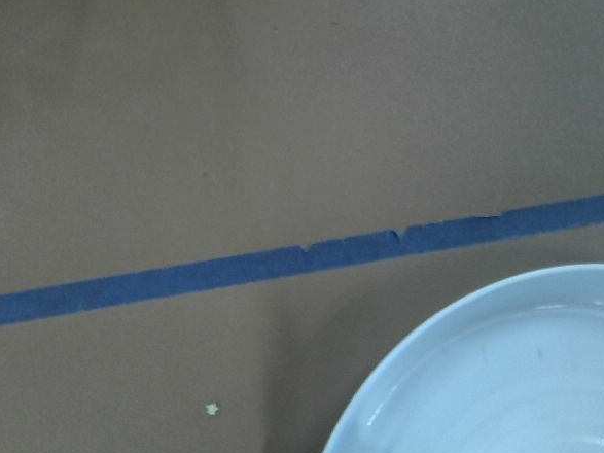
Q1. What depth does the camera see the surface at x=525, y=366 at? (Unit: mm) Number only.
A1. 152

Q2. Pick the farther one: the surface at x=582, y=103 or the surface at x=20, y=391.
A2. surface at x=582, y=103

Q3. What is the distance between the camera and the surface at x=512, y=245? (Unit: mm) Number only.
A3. 166

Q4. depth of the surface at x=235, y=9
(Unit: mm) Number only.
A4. 170

